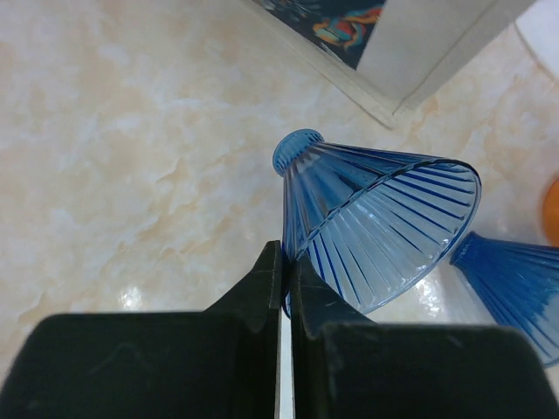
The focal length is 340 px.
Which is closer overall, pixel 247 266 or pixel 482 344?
pixel 482 344

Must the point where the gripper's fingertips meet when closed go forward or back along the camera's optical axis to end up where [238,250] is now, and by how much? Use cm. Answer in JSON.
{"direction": "forward", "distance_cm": 12.0}

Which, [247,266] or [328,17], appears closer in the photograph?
[328,17]

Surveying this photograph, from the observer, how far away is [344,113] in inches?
10.87

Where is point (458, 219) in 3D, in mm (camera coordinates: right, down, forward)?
(80, 4, 156)

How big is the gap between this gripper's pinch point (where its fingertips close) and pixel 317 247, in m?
0.025

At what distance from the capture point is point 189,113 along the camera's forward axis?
272 mm

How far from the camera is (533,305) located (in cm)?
22.7

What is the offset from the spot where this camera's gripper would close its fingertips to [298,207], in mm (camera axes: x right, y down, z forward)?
(5, -20, -18)

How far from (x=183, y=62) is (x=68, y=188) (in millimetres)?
135

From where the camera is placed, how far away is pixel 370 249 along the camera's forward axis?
17.2 centimetres

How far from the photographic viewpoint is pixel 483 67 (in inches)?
11.08

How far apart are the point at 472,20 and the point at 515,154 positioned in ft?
0.531

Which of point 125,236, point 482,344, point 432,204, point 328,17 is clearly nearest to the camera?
point 482,344

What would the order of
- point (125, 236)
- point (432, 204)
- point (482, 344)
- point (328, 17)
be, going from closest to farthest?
point (482, 344) < point (432, 204) < point (328, 17) < point (125, 236)

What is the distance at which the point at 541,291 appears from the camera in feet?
0.736

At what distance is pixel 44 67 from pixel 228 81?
0.146m

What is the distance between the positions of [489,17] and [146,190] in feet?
0.801

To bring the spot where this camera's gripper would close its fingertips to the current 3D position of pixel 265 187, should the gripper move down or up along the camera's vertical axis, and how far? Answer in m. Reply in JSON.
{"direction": "up", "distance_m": 0.037}

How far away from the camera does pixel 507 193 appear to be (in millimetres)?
279

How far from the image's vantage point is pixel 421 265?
0.546 feet

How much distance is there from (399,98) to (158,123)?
18.9cm

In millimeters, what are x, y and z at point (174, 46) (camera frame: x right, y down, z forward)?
(-88, -132, 273)

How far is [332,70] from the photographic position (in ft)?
0.894

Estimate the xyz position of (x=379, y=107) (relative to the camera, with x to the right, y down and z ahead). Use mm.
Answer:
(77, -82, 273)

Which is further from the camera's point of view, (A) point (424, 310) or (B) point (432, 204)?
(A) point (424, 310)
